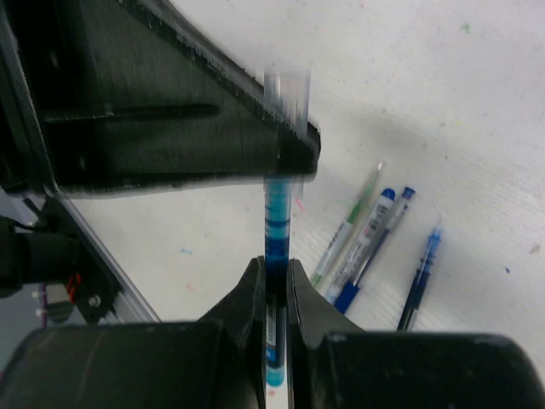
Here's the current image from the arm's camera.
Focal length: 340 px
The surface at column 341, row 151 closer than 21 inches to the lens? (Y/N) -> Y
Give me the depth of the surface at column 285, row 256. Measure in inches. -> 5.4 inches
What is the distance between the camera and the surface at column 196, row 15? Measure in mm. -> 364 millimeters
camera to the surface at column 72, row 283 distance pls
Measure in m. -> 0.423 meters
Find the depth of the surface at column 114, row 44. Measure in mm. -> 93 millimeters
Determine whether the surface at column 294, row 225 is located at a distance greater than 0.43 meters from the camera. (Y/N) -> N
